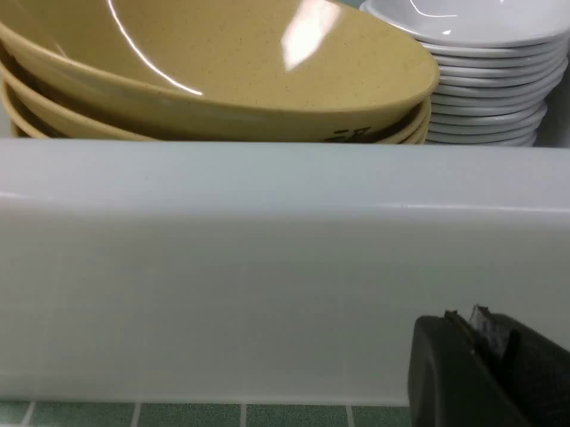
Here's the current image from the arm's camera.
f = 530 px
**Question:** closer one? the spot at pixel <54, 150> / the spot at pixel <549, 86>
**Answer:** The spot at pixel <54, 150>

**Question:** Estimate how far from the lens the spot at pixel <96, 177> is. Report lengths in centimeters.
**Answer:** 13.6 cm

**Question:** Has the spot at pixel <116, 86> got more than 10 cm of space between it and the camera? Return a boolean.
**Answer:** True

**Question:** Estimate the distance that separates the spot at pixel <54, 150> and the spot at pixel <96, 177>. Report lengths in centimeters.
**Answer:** 1.7 cm

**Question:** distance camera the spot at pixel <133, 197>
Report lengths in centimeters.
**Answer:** 13.2 cm

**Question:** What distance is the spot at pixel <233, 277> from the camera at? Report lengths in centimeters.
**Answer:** 16.3 cm

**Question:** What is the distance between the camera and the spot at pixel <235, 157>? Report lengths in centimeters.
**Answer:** 14.6 cm

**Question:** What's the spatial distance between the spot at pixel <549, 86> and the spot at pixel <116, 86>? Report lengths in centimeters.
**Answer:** 27.9 cm

